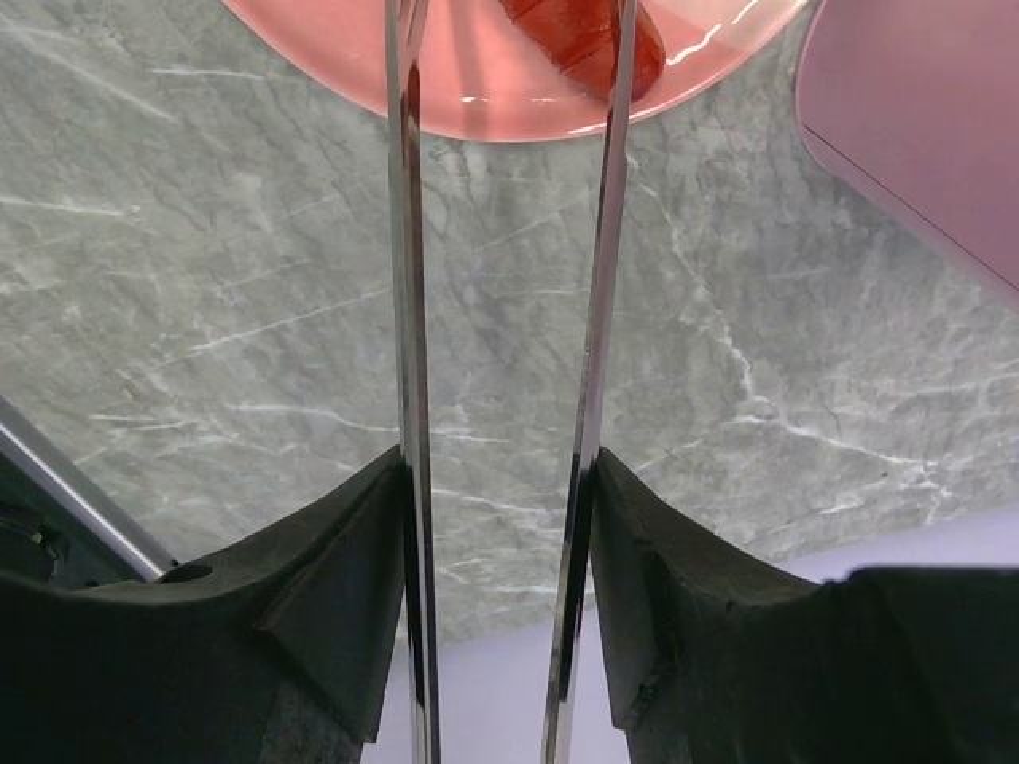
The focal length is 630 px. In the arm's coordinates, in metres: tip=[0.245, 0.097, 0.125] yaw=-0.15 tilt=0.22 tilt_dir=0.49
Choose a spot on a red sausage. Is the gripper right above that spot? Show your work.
Red sausage: pixel (570, 31)
Spot straight below the gripper: (454, 221)
Gap right in the image ≈ 0.034 m
Gap up in the image ≈ 0.071 m
Image right, in the arm's axes = (cos(yaw), sin(yaw)) = (cos(-0.15), sin(-0.15)) = (0.989, -0.149)
Image up, in the arm's axes = (-sin(yaw), cos(yaw)) = (0.149, 0.989)
Move = gap right × image right + gap up × image up = 0.034 × (0.989, -0.149) + 0.071 × (0.149, 0.989) = (0.044, 0.065) m
Target = tip + move = (0.245, 0.097) + (0.044, 0.065) = (0.289, 0.162) m
Distance to move = √(0.044² + 0.065²) = 0.078 m
Lined up (within 0.02 m)? 0.078 ≥ 0.02, so no
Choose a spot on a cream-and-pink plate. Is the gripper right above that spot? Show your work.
Cream-and-pink plate: pixel (489, 86)
Spot straight below the gripper: (454, 221)
Gap right in the image ≈ 0.015 m
Gap up in the image ≈ 0.051 m
Image right, in the arm's axes = (cos(yaw), sin(yaw)) = (cos(-0.15), sin(-0.15)) = (0.989, -0.149)
Image up, in the arm's axes = (-sin(yaw), cos(yaw)) = (0.149, 0.989)
Move = gap right × image right + gap up × image up = 0.015 × (0.989, -0.149) + 0.051 × (0.149, 0.989) = (0.022, 0.048) m
Target = tip + move = (0.245, 0.097) + (0.022, 0.048) = (0.267, 0.145) m
Distance to move = √(0.022² + 0.048²) = 0.053 m
Lined up (within 0.02 m)? 0.053 ≥ 0.02, so no
